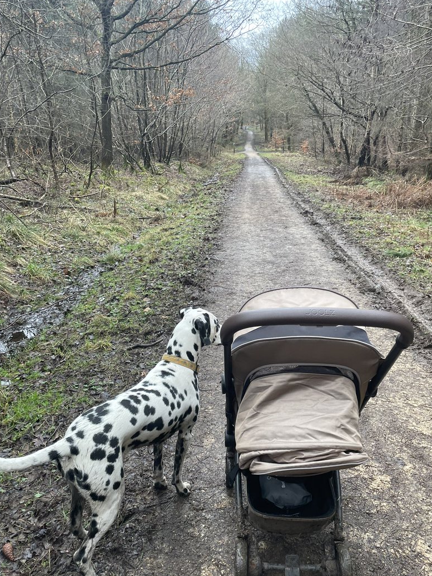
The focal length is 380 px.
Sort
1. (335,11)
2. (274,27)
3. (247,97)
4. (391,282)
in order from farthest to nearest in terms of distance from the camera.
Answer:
(247,97) → (274,27) → (335,11) → (391,282)

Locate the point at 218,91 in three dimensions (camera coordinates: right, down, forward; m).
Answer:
(0.16, -11.65, 23.18)

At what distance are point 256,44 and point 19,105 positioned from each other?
2972cm

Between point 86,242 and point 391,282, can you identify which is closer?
point 391,282

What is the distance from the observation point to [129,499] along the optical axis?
3.05 m

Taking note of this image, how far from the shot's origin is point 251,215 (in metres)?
12.6

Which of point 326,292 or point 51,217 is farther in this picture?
point 51,217

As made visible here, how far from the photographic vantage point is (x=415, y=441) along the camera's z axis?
3.56 metres

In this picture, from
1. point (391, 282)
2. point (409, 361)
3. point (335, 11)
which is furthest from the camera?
point (335, 11)

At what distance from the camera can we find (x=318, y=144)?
32.3 m

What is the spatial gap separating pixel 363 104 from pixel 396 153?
12.7ft

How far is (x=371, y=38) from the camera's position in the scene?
13.9 metres

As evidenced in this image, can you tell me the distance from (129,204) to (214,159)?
67.8 ft

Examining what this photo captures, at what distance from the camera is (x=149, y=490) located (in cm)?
315

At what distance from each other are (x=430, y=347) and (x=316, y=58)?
19.7m

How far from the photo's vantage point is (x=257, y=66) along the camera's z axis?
41.5 meters

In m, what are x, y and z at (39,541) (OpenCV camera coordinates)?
(-1.27, 1.82, 2.69)

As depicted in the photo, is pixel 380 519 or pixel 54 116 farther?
pixel 54 116

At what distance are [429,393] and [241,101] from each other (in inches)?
1297

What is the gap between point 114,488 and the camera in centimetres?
237

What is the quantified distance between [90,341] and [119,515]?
108 inches

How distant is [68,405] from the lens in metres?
4.04

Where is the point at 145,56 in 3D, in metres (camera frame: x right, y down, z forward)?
(-3.43, -11.20, 19.02)
